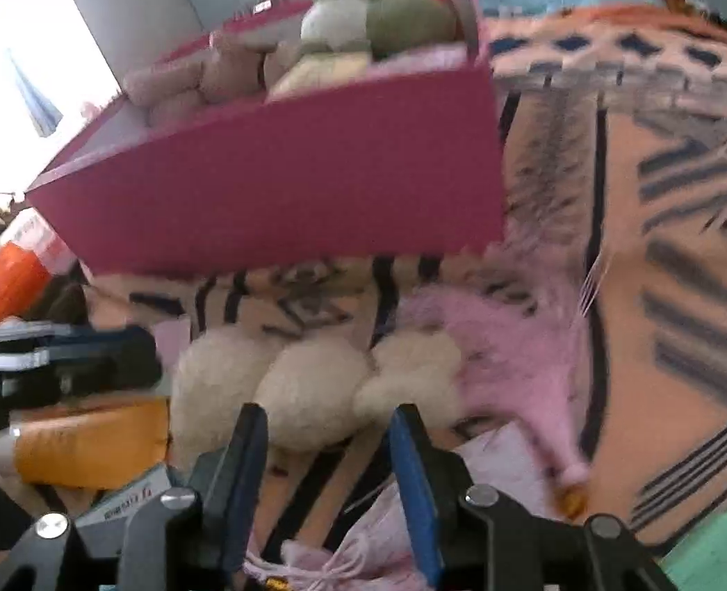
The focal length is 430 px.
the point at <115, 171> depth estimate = 0.187 metres
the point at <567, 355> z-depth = 0.162 metres
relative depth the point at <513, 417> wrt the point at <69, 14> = -1.427 metres
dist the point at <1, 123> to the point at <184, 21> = 1.364 metres
